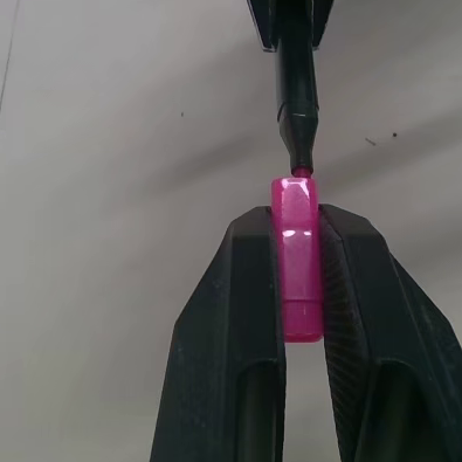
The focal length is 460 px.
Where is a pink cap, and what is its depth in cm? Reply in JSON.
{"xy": [294, 194], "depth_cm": 9.6}
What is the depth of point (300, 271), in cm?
8.8
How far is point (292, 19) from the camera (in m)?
0.114
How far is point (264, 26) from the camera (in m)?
0.114
